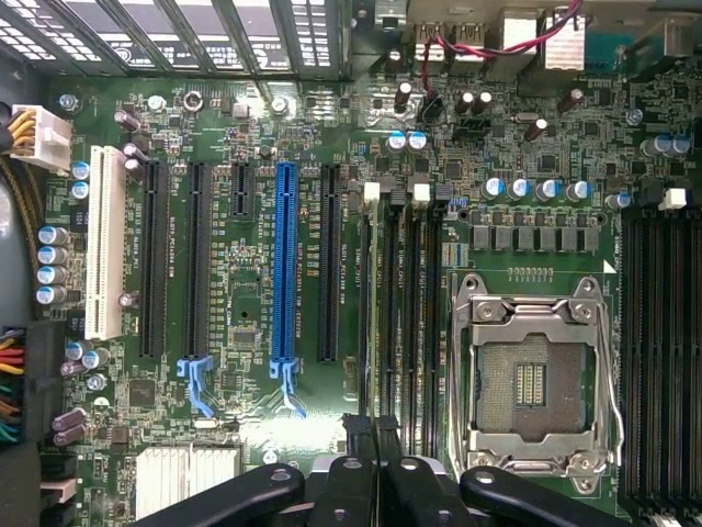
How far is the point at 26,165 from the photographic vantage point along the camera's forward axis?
19.0 cm

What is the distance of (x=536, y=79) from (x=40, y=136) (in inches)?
8.58

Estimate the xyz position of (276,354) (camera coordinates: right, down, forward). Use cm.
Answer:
(-3.3, 3.9, 19.5)

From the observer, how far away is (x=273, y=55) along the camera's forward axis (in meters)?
0.19

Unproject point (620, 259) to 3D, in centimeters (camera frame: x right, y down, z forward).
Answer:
(13.0, -0.4, 20.7)

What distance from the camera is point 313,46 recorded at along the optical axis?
6.97 inches

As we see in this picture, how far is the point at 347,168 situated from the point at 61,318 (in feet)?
0.50

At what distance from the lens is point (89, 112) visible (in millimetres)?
204

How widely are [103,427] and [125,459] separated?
1.8cm

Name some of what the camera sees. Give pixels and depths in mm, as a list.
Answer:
- square metal processor socket [532,380]: 202 mm
- green motherboard [252,131]: 205 mm

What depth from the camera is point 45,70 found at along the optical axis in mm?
200

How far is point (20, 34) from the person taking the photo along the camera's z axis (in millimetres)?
172

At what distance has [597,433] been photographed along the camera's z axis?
201mm

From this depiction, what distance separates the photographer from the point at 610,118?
20.8cm

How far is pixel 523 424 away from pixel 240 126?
0.19 meters
